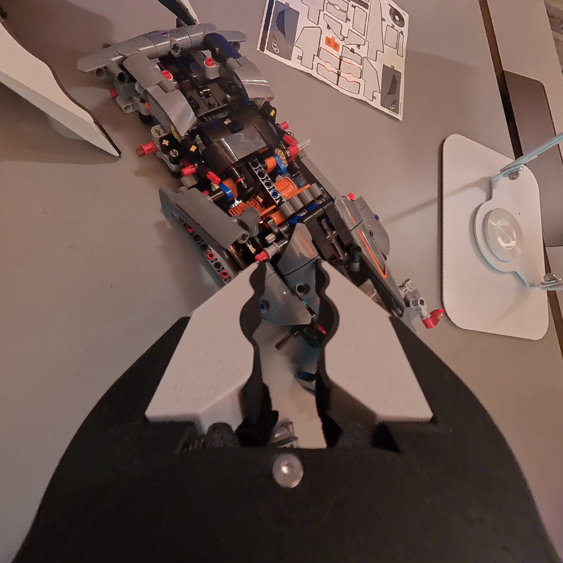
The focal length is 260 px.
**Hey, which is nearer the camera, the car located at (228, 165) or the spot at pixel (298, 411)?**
the car located at (228, 165)

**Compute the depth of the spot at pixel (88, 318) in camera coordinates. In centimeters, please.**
about 16.8 cm

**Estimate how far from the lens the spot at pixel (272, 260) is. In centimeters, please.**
about 16.3 cm

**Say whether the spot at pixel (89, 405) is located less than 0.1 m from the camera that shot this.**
nope

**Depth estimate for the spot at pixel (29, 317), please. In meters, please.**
about 0.159 m

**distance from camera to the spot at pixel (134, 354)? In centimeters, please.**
about 17.2 cm

